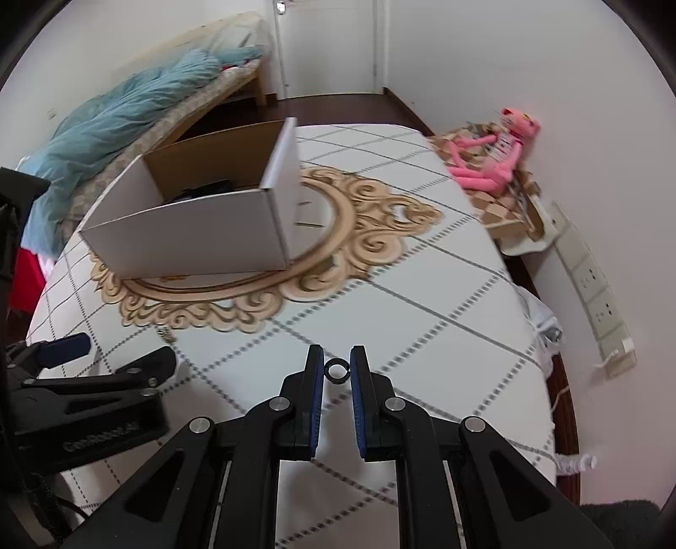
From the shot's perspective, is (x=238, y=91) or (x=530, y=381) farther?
(x=238, y=91)

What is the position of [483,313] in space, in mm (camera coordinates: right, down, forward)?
(102, 18, 159)

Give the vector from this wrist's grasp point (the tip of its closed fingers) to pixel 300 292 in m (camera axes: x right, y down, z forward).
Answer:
(-0.025, -0.033, 0.046)

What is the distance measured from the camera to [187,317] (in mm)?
166

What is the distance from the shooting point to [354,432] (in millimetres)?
124

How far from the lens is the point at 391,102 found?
170.3cm

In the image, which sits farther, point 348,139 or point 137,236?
point 348,139

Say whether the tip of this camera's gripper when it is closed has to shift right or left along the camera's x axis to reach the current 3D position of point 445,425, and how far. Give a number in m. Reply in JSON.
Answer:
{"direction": "right", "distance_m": 0.031}

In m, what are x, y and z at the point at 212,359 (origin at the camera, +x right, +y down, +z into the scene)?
(-0.079, 0.046, 0.149)

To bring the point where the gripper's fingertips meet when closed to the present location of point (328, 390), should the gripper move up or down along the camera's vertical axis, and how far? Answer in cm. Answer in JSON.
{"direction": "down", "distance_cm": 2.1}

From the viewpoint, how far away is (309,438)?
61 mm

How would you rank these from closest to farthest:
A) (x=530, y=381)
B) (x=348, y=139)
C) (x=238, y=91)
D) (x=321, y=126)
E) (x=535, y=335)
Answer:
(x=530, y=381) → (x=348, y=139) → (x=321, y=126) → (x=535, y=335) → (x=238, y=91)

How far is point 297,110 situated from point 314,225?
6.328ft

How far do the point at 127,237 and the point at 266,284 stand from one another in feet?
0.378

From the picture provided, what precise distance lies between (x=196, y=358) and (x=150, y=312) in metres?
0.066

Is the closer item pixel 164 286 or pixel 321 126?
pixel 164 286

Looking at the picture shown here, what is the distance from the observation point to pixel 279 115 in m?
1.575

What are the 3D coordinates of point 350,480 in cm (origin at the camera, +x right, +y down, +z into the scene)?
(0.7, 10.0, 10.8)

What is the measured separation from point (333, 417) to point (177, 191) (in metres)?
0.278

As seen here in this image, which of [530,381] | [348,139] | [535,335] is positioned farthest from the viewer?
[535,335]

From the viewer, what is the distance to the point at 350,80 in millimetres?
1743

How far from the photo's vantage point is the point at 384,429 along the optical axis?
66mm

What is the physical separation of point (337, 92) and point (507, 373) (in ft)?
8.120

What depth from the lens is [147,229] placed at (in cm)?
14.0

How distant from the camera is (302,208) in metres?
0.225

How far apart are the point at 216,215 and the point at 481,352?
18.3cm

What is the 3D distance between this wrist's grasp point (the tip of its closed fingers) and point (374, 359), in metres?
0.028
